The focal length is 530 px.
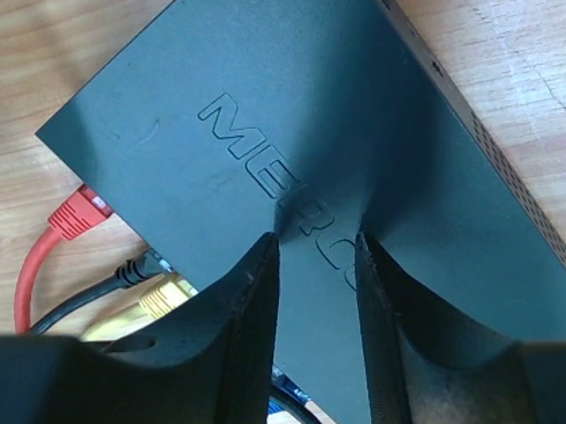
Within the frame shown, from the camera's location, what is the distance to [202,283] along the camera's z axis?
0.559 ft

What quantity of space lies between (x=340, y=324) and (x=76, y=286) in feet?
0.382

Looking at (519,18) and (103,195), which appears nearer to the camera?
(519,18)

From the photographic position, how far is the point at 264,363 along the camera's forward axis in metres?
0.108

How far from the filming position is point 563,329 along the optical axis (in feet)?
0.487

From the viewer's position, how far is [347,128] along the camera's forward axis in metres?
0.129

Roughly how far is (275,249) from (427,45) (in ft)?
0.224

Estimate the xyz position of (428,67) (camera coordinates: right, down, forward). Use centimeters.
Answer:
(3.5, -3.5, 12.1)

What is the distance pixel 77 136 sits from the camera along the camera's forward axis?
14.9 centimetres

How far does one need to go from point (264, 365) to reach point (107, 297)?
13.2 centimetres

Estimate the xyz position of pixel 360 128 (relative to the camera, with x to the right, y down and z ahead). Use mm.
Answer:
(19, -21, 129)

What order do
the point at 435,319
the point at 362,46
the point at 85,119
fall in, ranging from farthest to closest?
1. the point at 85,119
2. the point at 362,46
3. the point at 435,319

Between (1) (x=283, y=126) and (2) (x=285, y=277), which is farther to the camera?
(2) (x=285, y=277)

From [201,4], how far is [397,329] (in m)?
0.086

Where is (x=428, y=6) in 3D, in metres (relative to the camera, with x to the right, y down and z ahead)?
(0.038, -0.054, 0.132)

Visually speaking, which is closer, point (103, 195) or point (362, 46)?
point (362, 46)

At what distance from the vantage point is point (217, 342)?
76mm

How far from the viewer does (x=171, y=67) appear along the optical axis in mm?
131

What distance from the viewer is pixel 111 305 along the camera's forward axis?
0.224 meters

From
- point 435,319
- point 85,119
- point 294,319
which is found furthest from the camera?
point 294,319

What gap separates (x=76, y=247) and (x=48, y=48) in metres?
0.079

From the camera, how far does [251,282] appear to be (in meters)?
0.106

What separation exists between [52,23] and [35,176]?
0.196 feet
